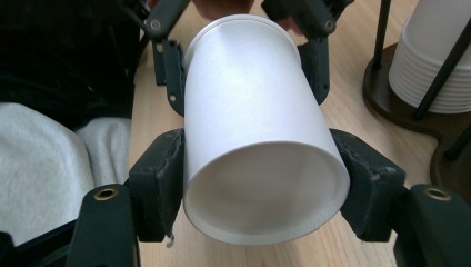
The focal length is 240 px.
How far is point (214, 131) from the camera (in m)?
0.074
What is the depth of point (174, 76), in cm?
13.3
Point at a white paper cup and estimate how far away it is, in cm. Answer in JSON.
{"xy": [267, 180], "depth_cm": 7.7}
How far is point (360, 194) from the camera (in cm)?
7.3
